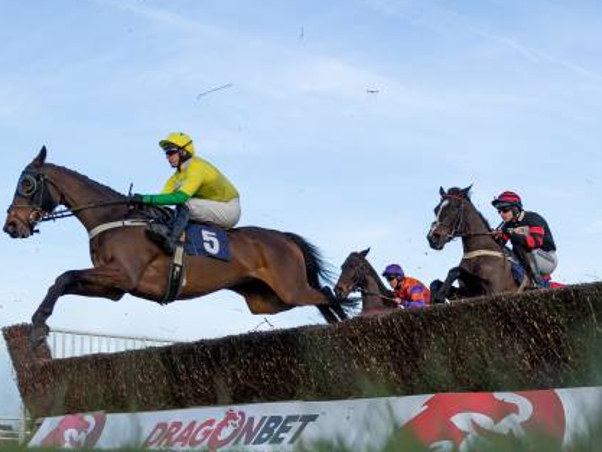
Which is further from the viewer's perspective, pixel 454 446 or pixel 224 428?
pixel 224 428

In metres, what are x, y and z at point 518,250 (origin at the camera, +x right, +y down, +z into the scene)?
(2.44, 0.27, 12.32)

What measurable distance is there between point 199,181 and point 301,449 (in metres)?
9.48

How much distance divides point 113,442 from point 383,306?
1209 cm

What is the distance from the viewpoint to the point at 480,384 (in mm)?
7853

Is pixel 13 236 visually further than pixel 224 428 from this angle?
Yes

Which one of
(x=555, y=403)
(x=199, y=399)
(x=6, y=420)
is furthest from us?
(x=199, y=399)

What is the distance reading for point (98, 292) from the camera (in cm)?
1182

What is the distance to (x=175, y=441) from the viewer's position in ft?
29.2

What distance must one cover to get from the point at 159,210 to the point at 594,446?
1053 centimetres

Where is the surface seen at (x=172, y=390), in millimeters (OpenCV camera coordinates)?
(-1334, 1709, 11479)

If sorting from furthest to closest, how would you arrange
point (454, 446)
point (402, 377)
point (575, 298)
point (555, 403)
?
1. point (402, 377)
2. point (575, 298)
3. point (555, 403)
4. point (454, 446)

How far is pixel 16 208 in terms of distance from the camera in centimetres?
1157

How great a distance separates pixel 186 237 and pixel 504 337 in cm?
477

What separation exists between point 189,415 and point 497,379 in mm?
6873

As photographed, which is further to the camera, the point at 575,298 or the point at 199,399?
the point at 199,399

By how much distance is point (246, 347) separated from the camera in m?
10.4

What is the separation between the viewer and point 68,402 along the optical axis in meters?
13.1

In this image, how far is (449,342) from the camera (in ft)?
27.8

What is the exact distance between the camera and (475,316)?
27.4 feet

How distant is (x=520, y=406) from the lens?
646 cm

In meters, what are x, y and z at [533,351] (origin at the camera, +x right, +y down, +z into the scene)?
(1.69, 0.91, 7.99)

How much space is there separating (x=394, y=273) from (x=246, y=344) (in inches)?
227
